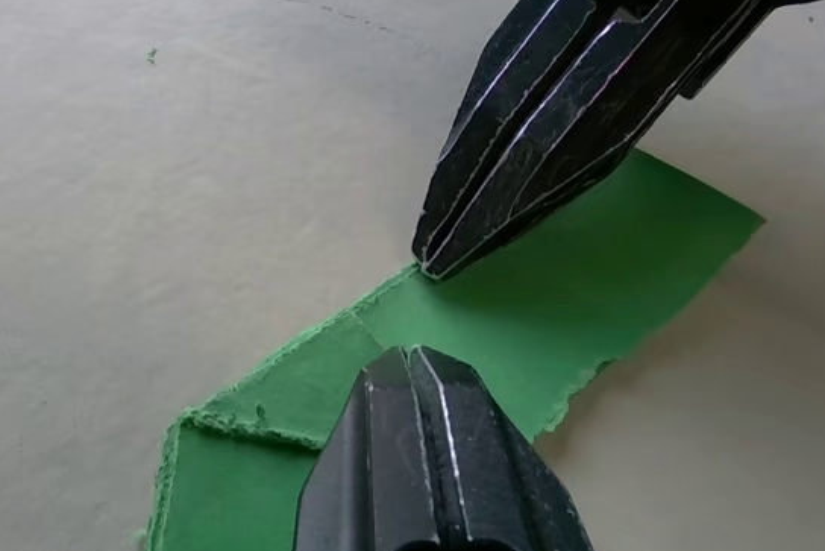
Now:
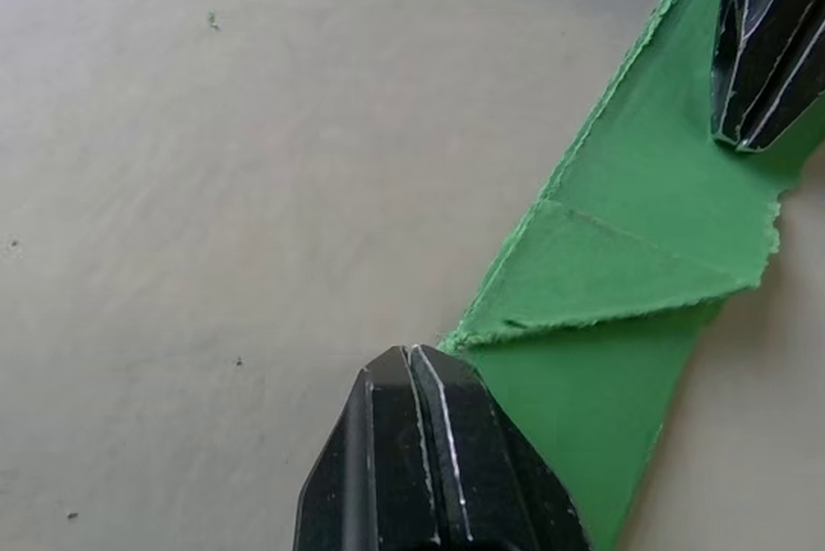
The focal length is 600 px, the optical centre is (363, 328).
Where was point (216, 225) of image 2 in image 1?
[50, 239]
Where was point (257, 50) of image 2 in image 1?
[175, 106]
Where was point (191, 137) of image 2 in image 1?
[75, 159]
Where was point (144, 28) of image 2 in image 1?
[89, 59]
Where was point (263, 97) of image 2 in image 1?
[157, 145]
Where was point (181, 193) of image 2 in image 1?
[36, 202]
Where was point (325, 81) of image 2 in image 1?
[220, 148]
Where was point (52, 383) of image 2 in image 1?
out of view
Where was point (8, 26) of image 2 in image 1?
out of view
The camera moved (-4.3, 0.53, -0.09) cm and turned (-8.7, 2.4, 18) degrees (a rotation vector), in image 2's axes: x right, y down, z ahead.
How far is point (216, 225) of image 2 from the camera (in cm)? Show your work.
Same point in image 1: (50, 239)
Lens distortion: small
With the camera's turn undone = (50, 239) rotated by (8.7, -2.4, -18) degrees = (-17, 253)
Parallax in x = -17 - 216 = -233 px
Pixels from centre = -17 - 363 = -380 px
Depth = (focal length * move right - pixels from centre * move ahead) / parallax = (600 * (-4.3) - (-380) * (-0.09)) / (-233) = (-2580 - 34.2) / (-233) = -2614.2 / (-233) = 11.2 cm
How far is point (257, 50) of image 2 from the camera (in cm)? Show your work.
Same point in image 1: (175, 106)
Lens distortion: small
With the camera's turn undone = (175, 106) rotated by (8.7, -2.4, -18) degrees = (55, 73)
Parallax in x = 55 - 257 = -202 px
Pixels from centre = 55 - 363 = -308 px
Depth = (focal length * move right - pixels from centre * move ahead) / parallax = (600 * (-4.3) - (-308) * (-0.09)) / (-202) = (-2580 - 27.72) / (-202) = -2607.72 / (-202) = 12.9 cm
